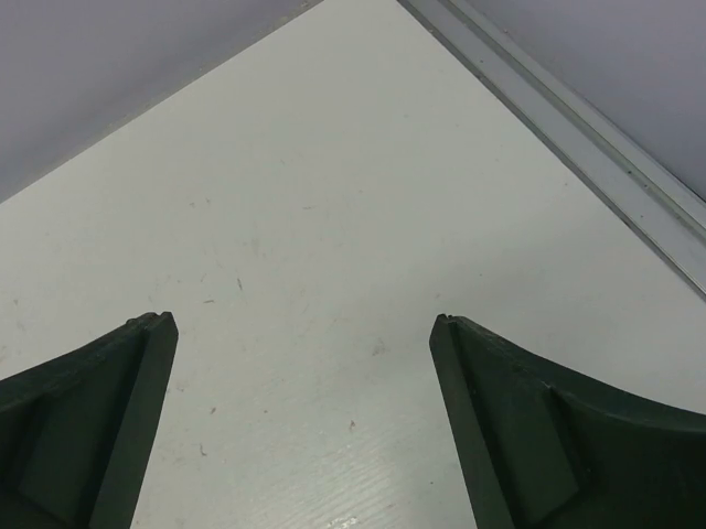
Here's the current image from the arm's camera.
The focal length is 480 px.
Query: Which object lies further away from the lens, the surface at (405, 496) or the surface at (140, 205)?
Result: the surface at (140, 205)
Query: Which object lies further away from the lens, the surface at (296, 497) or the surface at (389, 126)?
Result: the surface at (389, 126)
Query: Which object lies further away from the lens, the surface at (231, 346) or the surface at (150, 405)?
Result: the surface at (231, 346)
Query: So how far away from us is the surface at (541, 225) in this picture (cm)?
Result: 34.4 cm
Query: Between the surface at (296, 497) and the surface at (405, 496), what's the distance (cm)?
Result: 7.0 cm
